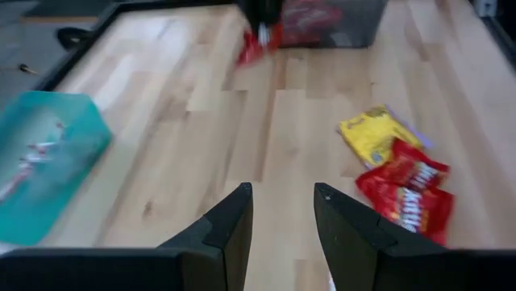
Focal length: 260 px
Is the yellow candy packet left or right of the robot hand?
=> Right
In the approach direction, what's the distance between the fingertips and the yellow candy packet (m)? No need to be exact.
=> Approx. 0.20m
